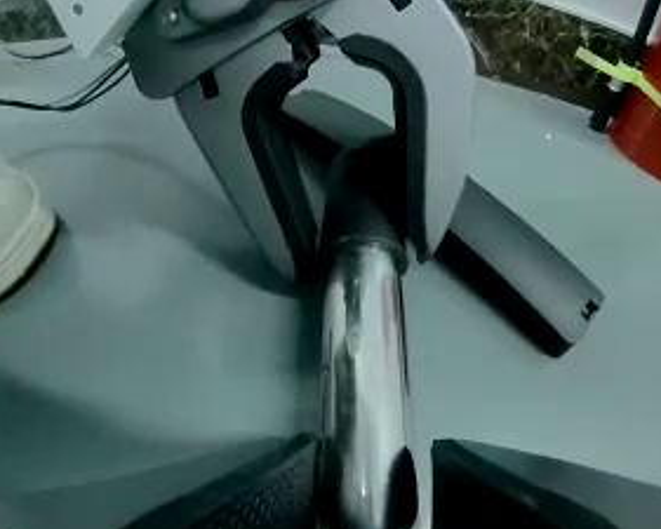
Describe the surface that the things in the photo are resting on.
They are on a smooth, pale grey-green surface.
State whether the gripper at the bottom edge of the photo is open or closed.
At least partly open
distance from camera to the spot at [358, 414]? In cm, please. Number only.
10.6
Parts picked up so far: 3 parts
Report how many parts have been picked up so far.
So far, 3 parts have been picked up.
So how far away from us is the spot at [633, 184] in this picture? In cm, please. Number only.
26.6
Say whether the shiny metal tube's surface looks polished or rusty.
Polished
